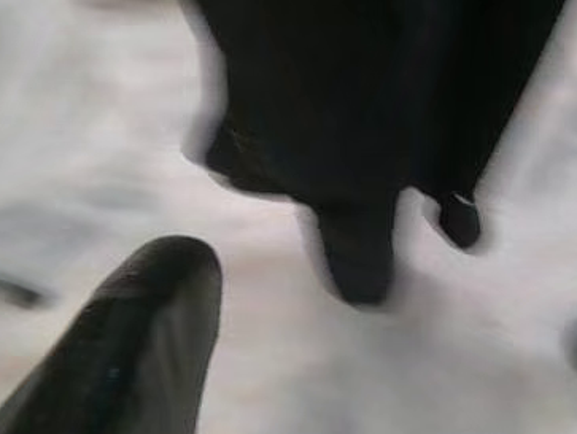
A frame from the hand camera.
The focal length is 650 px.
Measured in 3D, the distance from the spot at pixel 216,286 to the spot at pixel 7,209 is 32.4 inches.
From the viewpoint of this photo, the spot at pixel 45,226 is 33.2 inches away.
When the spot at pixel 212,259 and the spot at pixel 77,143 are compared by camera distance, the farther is the spot at pixel 77,143.
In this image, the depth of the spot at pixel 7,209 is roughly 33.6 inches.
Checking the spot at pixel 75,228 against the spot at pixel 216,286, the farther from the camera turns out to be the spot at pixel 75,228.
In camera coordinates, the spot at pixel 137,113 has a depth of 34.2 inches.
